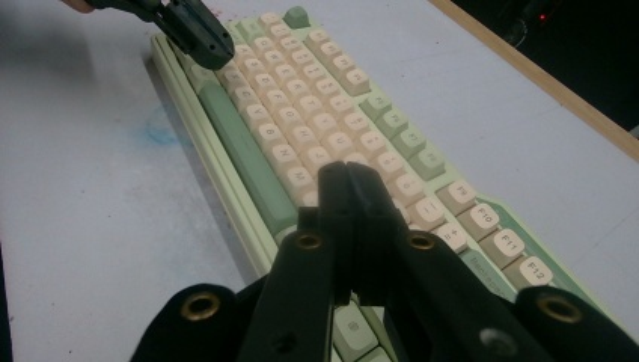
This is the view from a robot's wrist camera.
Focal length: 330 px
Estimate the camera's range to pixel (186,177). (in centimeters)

Approximately 20.7 cm.

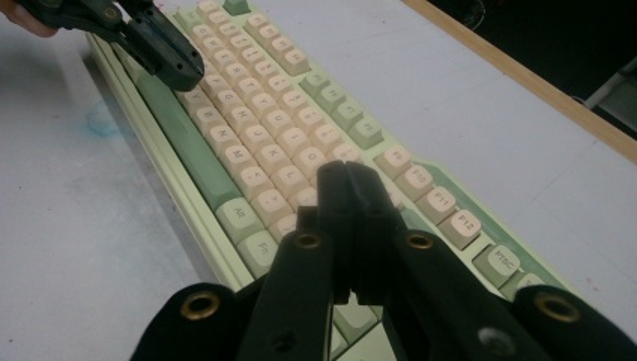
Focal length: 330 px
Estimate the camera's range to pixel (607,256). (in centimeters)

Approximately 24.4 cm.

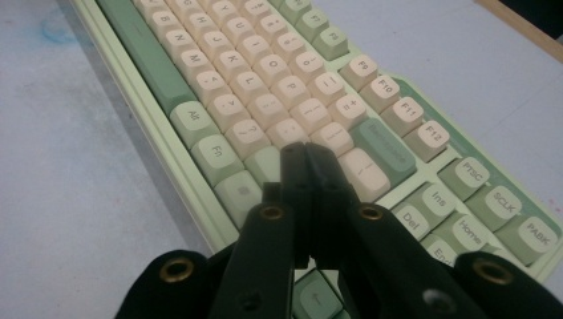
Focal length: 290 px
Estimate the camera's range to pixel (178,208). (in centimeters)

Approximately 14.6 cm.

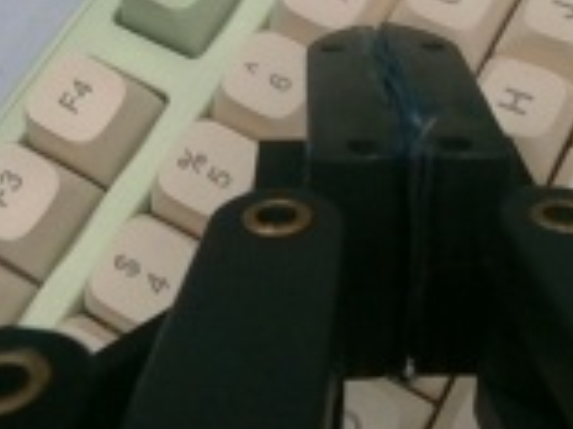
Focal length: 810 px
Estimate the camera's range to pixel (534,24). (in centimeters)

Approximately 12.9 cm.

